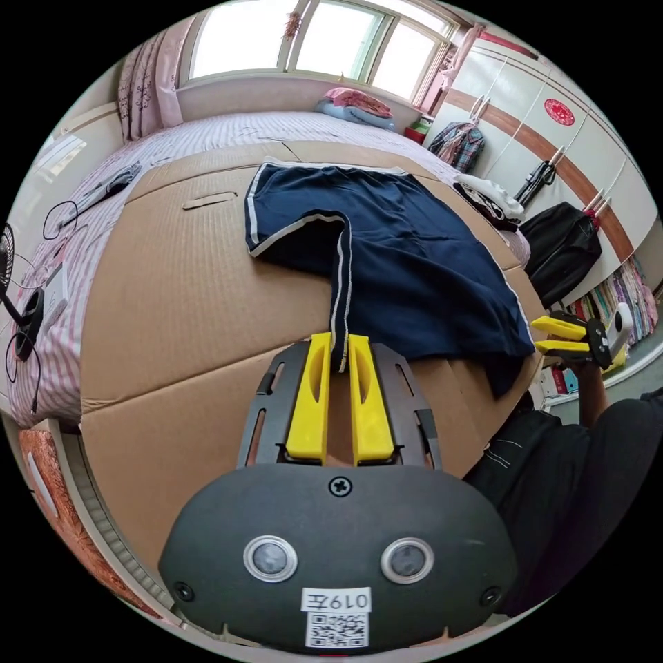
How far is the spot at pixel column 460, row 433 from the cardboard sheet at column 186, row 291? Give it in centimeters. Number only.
40.9
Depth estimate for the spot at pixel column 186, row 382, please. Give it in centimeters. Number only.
17.0
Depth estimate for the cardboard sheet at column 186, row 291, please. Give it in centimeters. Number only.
21.0
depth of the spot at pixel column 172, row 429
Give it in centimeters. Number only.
14.6
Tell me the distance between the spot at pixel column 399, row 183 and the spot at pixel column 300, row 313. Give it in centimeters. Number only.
52.1
